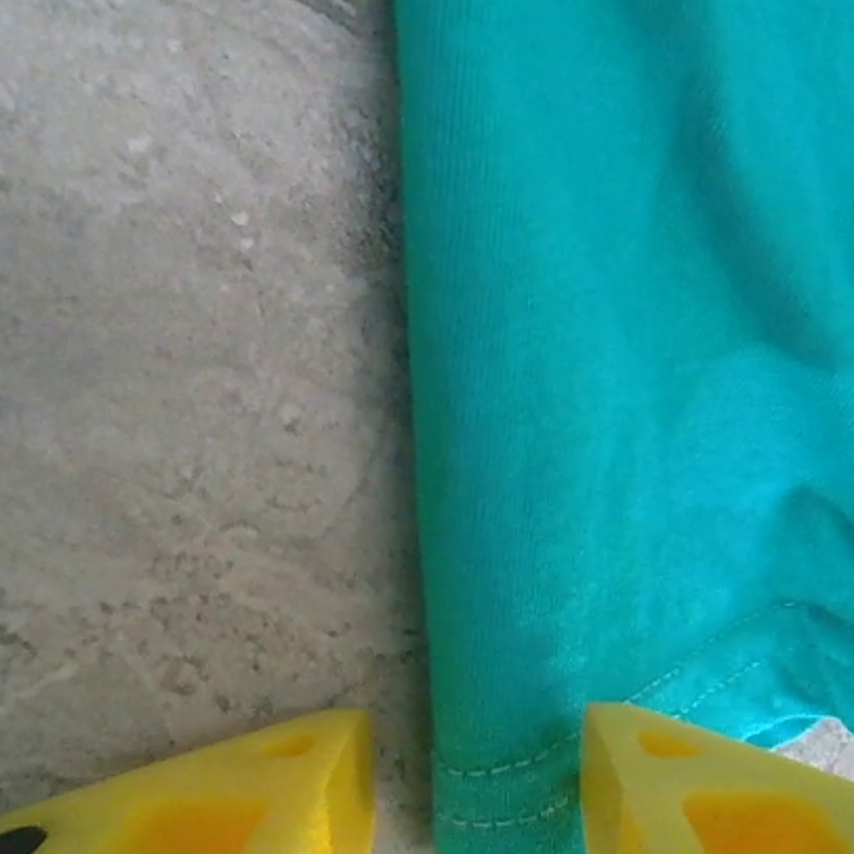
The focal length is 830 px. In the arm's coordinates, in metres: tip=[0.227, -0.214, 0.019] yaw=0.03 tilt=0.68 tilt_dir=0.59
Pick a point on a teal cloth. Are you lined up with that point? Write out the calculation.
Teal cloth: pixel (768, 205)
Where the gripper would land if lowered vertically: (474, 749)
Gap right in the image ≈ 0.038 m
Gap up in the image ≈ 0.062 m
Image right, in the arm's axes = (cos(yaw), sin(yaw)) = (cos(0.03), sin(0.03)) = (1.000, 0.030)
Image up, in the arm's axes = (-sin(yaw), cos(yaw)) = (-0.030, 1.000)
Move = gap right × image right + gap up × image up = 0.038 × (1.000, 0.030) + 0.062 × (-0.030, 1.000) = (0.036, 0.063) m
Target = tip + move = (0.227, -0.214) + (0.036, 0.063) = (0.263, -0.151) m
Length of the move = √(0.036² + 0.063²) = 0.073 m
Lined up (within 0.02 m)? 0.073 ≥ 0.02, so no
